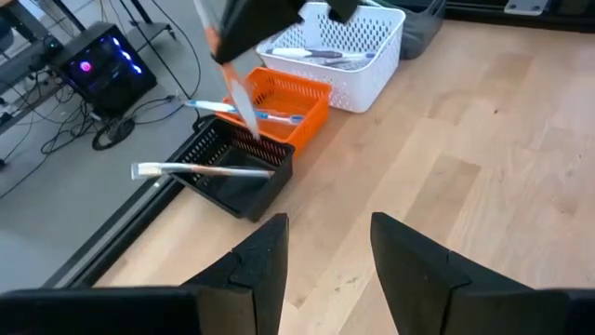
Where should a robot be, left or right of the toothbrush at 205,103, to push it away from the side edge of the picture it's nearest?

left

Would at least one of these be false in the camera view: 'the toothbrush at 205,103 is left of the gripper', 'the gripper is right of the toothbrush at 205,103'?

no

Suppose a toy car drives from the brush at 143,170 straight to the photo's left side. Does it have to cross the middle of the photo?

no

Seen from the camera, would moving rightward make the gripper's sideways miss of the brush at 143,170 worse?

yes

